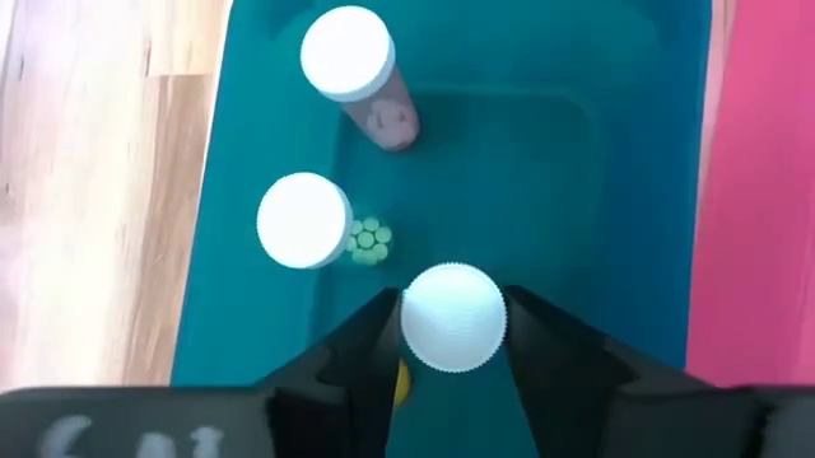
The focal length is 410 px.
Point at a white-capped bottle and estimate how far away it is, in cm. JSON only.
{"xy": [453, 316], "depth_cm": 10.1}
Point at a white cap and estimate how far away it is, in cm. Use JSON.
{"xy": [453, 286], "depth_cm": 10.1}
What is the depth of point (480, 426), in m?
0.159
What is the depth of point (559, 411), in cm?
7.3
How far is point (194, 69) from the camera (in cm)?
20.2
